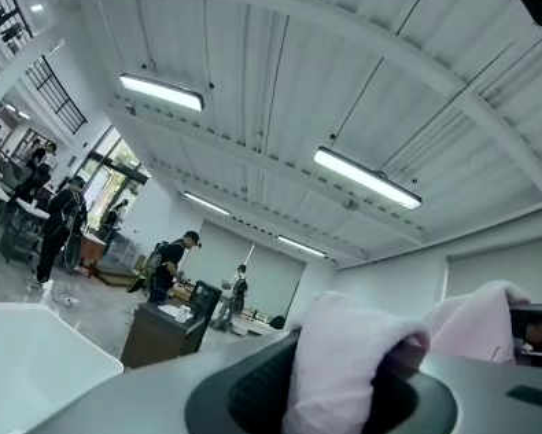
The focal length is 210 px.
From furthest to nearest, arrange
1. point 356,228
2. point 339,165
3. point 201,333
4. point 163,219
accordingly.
point 163,219 > point 356,228 > point 201,333 > point 339,165

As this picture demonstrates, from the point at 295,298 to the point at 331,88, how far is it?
168.42 inches

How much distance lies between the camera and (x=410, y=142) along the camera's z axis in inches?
53.11

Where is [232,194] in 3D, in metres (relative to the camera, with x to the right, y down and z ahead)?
(-0.828, -0.485, 4.521)

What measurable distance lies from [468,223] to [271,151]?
2.722 metres

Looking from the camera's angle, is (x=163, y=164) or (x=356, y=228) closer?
(x=356, y=228)

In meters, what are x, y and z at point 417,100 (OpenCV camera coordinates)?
(1.073, -0.916, 1.222)

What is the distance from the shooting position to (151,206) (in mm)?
5188

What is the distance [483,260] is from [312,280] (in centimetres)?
355.5

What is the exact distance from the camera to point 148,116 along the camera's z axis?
9.426 feet

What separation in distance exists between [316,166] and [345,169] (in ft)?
2.502

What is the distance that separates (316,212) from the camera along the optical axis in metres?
3.634

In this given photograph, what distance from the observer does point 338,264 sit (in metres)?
4.826

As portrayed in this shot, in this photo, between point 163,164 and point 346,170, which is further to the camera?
point 163,164

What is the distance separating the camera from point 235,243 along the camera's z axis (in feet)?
16.536

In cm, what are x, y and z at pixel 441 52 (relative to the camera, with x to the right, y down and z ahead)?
(101.9, -109.2, 85.1)

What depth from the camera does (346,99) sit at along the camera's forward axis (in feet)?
5.112

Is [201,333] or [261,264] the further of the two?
[261,264]

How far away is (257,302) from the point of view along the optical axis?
4.694 metres

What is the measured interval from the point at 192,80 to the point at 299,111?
1281 mm

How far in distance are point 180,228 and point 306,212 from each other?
10.342 ft

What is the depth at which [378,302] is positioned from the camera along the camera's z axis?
331.8cm

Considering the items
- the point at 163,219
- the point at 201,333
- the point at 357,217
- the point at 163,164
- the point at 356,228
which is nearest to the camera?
the point at 201,333
